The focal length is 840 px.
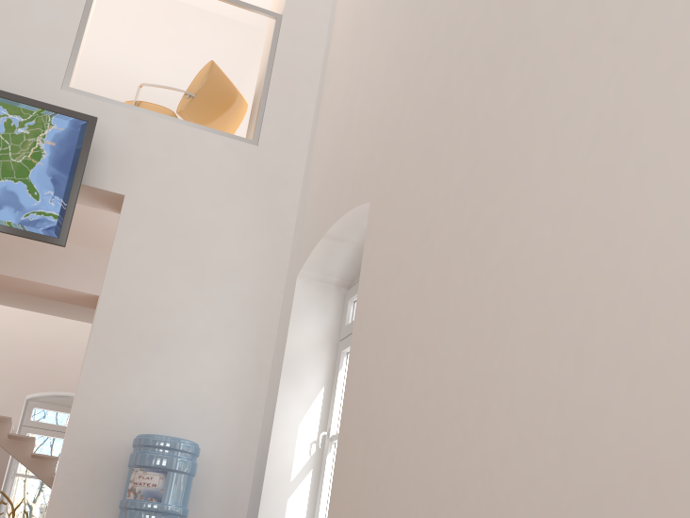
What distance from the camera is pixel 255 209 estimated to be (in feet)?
18.7

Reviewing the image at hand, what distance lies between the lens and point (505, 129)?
2.80 metres

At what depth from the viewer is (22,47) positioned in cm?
550

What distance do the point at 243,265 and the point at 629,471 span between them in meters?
4.02

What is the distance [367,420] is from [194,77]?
3.30 m

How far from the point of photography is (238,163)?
576cm

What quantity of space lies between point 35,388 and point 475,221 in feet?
30.8

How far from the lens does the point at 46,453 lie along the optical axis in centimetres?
1268

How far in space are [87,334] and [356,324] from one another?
27.2 feet

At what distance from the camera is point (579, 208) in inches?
87.4

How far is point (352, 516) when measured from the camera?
10.9 feet

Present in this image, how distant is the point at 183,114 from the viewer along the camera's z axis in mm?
5755

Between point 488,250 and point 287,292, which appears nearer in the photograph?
point 488,250

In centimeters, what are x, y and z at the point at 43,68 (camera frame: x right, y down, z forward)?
(-193, -122, 550)

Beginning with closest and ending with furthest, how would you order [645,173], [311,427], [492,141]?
[645,173] < [492,141] < [311,427]

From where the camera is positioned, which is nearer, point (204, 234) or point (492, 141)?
point (492, 141)

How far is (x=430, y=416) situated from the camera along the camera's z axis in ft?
9.25

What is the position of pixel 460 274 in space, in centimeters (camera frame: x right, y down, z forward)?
(40, 5, 287)

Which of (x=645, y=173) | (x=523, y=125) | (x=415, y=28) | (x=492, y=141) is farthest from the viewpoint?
(x=415, y=28)

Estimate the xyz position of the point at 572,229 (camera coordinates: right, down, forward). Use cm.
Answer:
(61, -8, 222)

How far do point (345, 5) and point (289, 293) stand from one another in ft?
6.87

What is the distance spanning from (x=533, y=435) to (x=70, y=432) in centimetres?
347

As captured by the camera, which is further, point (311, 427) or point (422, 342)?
point (311, 427)
